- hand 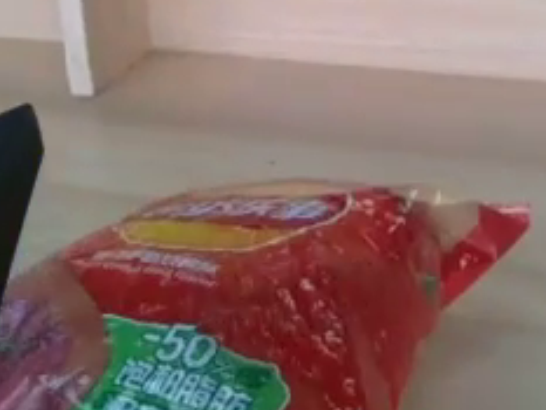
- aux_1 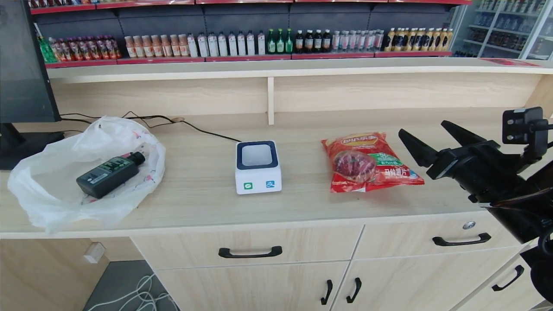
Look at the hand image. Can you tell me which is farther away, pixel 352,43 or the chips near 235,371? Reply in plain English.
Pixel 352,43, by depth.

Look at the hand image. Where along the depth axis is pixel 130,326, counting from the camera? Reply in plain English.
Estimated at 8.2 in.

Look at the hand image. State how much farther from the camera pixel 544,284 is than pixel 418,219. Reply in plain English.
Just about 2.7 in.

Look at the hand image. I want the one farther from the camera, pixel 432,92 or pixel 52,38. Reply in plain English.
Pixel 52,38 is more distant.

